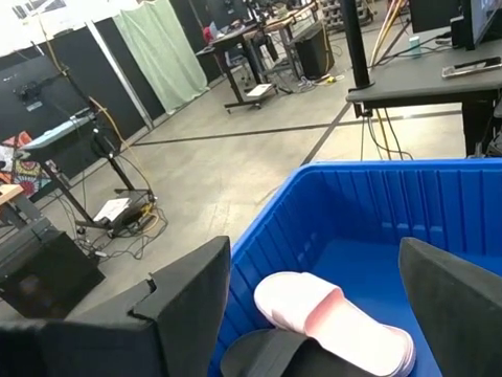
The up/down offset of the pink slide at 329,320 from the tool axis, in the end effector's frame, is 307 mm down.
The approach-axis offset between the TCP and the pink slide at 329,320 is 323 mm.
With respect to the fingers, the pink slide at 329,320 is located on the right.
